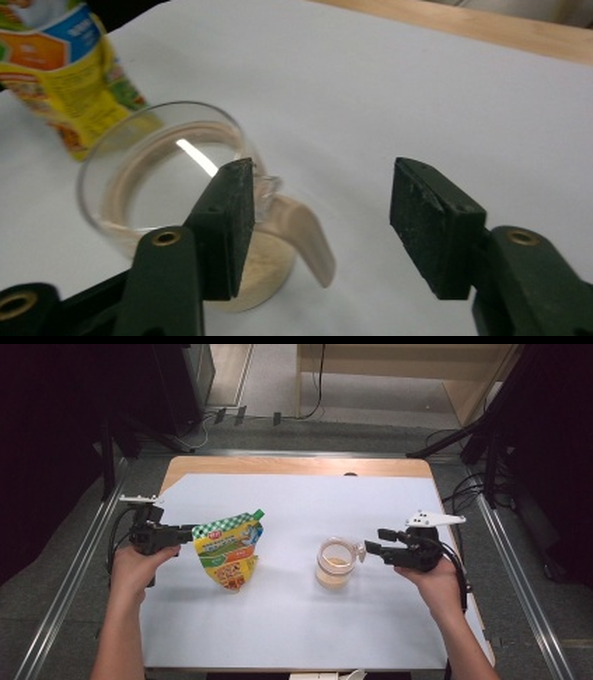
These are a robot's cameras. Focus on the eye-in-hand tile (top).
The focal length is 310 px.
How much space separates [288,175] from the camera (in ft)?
0.85

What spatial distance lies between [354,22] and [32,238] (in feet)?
1.32

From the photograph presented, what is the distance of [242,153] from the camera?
15.9 centimetres

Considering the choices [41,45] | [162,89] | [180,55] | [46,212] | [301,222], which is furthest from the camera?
[180,55]

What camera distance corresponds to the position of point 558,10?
4.403ft

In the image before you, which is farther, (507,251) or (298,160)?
(298,160)

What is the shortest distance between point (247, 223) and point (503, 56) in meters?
0.32

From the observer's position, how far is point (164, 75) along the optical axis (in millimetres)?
393

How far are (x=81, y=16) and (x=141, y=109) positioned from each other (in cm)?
10.3

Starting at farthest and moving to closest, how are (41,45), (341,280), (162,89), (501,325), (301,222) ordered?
1. (162,89)
2. (41,45)
3. (341,280)
4. (301,222)
5. (501,325)

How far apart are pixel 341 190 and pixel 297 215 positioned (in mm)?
111

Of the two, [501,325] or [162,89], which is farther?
[162,89]

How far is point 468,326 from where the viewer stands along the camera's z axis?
0.17 m

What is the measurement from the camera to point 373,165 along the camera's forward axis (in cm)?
24.7

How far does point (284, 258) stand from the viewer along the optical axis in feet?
0.68

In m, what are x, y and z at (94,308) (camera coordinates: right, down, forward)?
(-0.041, 0.028, 0.063)

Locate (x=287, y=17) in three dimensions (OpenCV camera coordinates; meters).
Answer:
(-0.013, -0.204, 0.424)

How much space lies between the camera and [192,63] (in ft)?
1.31

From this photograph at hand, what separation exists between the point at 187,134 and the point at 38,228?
0.22 m

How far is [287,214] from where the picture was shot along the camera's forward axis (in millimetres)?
131

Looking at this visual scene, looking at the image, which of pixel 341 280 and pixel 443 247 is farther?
pixel 341 280

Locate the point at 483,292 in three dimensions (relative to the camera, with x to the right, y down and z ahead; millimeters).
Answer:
(40, 26, 65)

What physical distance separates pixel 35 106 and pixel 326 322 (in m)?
0.31
